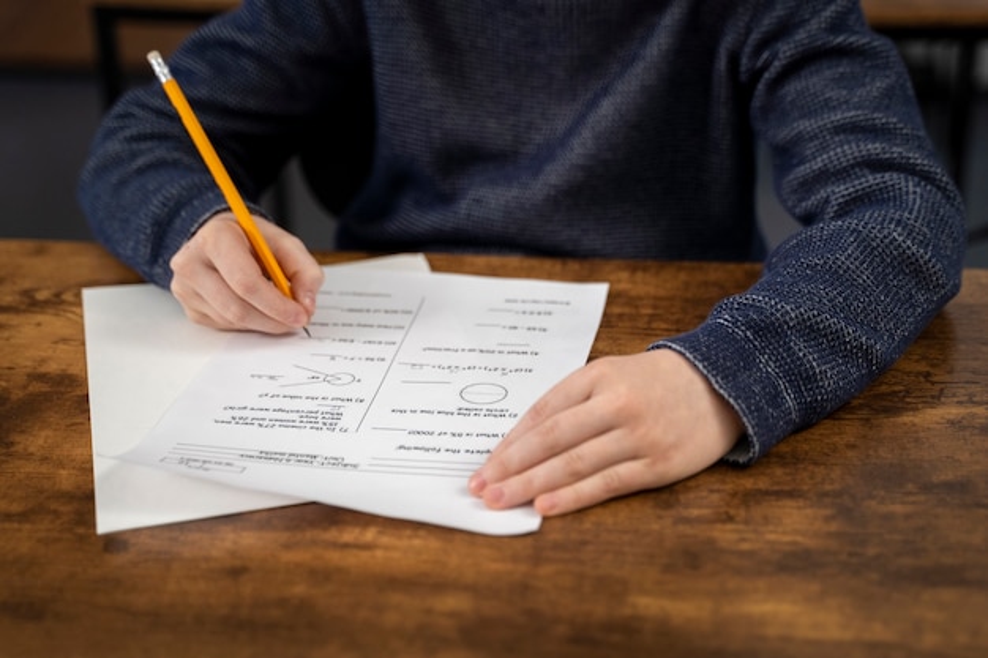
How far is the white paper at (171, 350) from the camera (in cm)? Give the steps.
Endpoints: (97, 532), (427, 261)
Real span ≈ 29.5 cm
Apparent span = √((427 − 97)² + (532 − 261)²) = 427 px
Focal length ≈ 1200 px
Depth = focal length × real span ÷ apparent span = 1200 × 29.5 ÷ 427 = 82.9 cm
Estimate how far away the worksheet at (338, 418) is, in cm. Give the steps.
Endpoints: (127, 454), (540, 527)
Real span ≈ 28.3 cm
Apparent span = √((540 − 127)² + (527 − 454)²) = 419 px
Depth = focal length × real span ÷ apparent span = 1200 × 28.3 ÷ 419 = 81.1 cm
